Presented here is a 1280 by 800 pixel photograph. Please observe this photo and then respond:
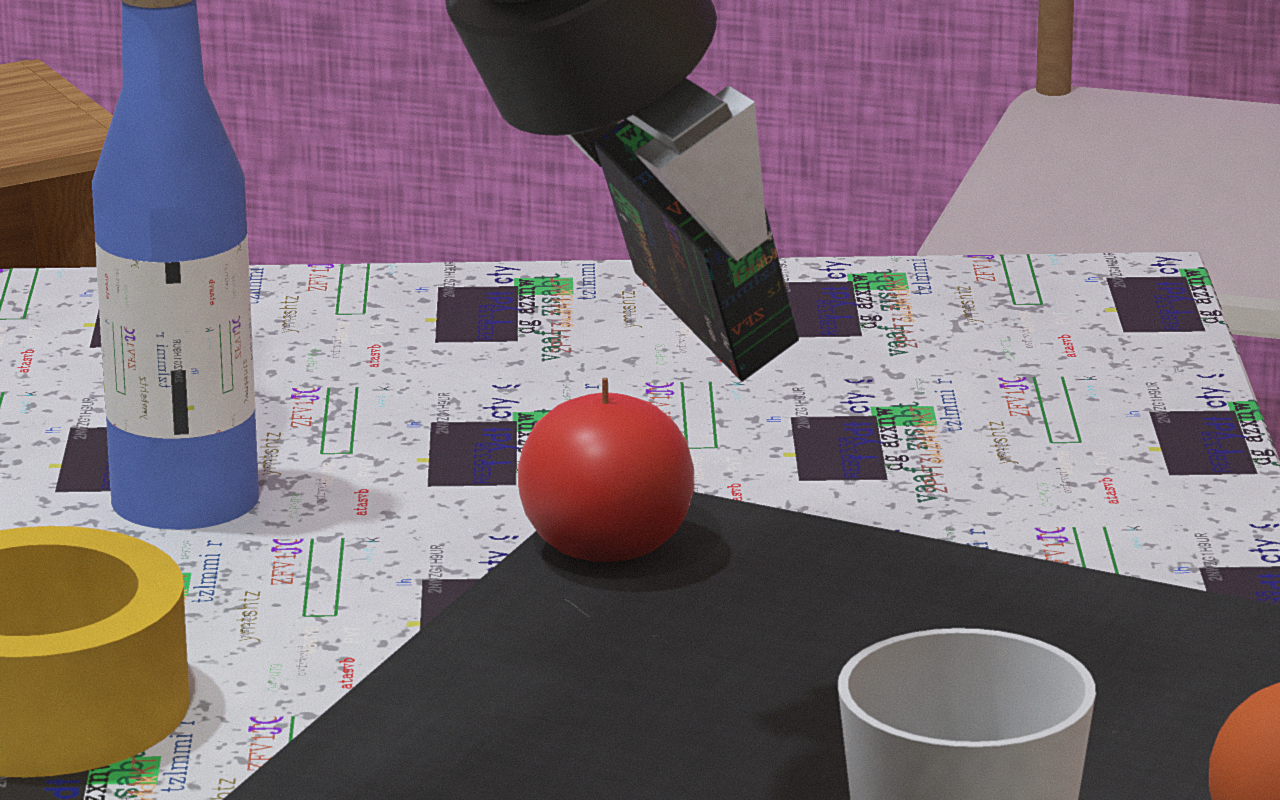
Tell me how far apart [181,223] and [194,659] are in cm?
17.5

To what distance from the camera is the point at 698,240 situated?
4.836 ft

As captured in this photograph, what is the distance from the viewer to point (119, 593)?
63.79 inches

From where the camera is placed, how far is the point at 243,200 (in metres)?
1.720

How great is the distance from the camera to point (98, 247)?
172.0cm

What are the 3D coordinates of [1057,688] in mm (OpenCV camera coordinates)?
(134, 92, 1402)

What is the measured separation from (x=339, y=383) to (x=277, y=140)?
2193 millimetres

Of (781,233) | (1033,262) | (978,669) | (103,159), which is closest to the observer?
(978,669)

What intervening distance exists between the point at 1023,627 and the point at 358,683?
25.4cm

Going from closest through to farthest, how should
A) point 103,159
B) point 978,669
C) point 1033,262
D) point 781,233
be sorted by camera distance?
point 978,669
point 103,159
point 1033,262
point 781,233

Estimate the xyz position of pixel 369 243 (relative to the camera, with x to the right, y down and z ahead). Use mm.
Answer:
(-252, -146, 4069)

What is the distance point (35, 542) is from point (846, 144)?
91.43 inches

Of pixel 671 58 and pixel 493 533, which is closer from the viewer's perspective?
pixel 671 58

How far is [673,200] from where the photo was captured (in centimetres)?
148.5

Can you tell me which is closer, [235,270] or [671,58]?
[671,58]

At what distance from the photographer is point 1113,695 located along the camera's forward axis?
1.612 metres

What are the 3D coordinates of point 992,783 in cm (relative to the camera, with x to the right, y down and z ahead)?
(10.9, 11.8, 135.1)

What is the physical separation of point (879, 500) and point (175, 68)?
1.095 feet

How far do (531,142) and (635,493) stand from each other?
231.7 centimetres

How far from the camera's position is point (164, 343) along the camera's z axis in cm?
171.7

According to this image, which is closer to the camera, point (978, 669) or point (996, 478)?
point (978, 669)

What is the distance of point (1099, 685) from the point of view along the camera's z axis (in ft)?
5.313

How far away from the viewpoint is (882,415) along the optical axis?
184.8cm
